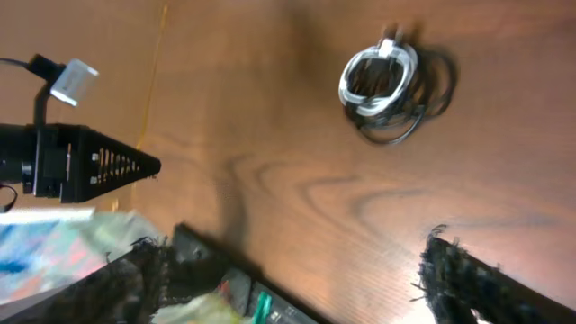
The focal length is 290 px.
distance camera point (463,189)
[1] 195 mm
[2] 307 mm
Answer: [2] 307 mm
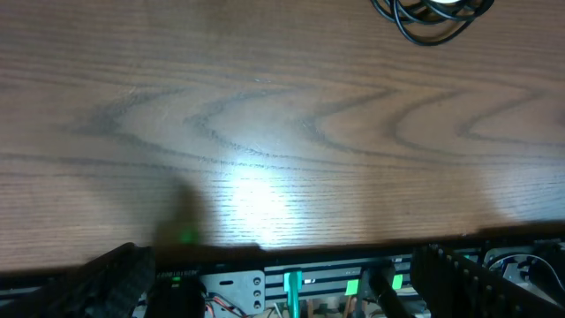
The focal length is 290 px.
distance camera point (49,41)
[1] 243 mm
[2] 53 mm
[3] 89 mm
[4] 147 mm
Answer: [1] 243 mm
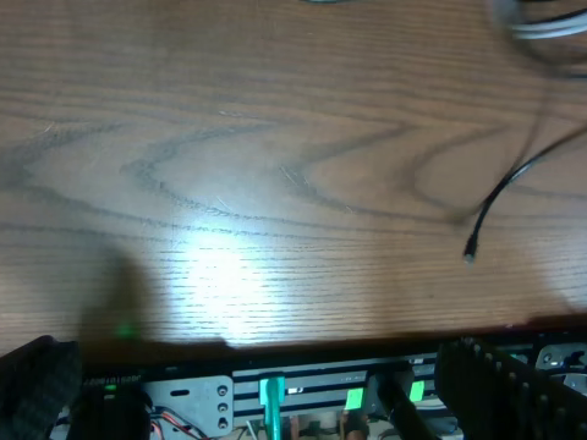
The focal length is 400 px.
distance camera point (251,275)
[1] 695 mm
[2] 3042 mm
[3] 332 mm
[4] 1454 mm
Answer: [3] 332 mm
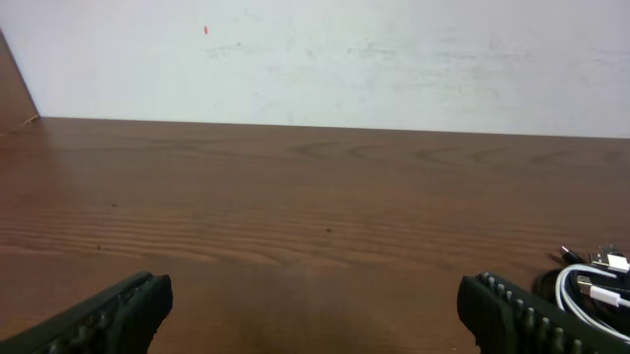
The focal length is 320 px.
distance camera point (421,261)
[1] 34 mm
[2] 330 mm
[3] 72 mm
[4] 155 mm
Answer: [2] 330 mm
